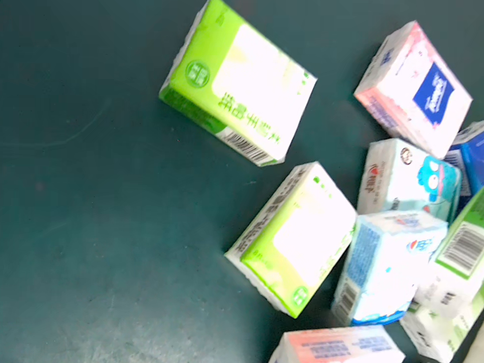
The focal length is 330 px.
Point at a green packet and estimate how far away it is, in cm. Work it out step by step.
Location: (237, 83)
Opposite edges: (183, 44), (298, 122)
Apparent size = sqrt((298 - 183)^2 + (122 - 44)^2) = 139 px
Actual size ≈ 7.1 cm
Distance from the camera = focal length * actual size / apparent size = 330 * 7.1 / 139 = 16.9 cm
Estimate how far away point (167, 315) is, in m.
0.19
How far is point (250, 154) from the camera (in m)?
0.20
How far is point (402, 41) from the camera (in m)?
0.21
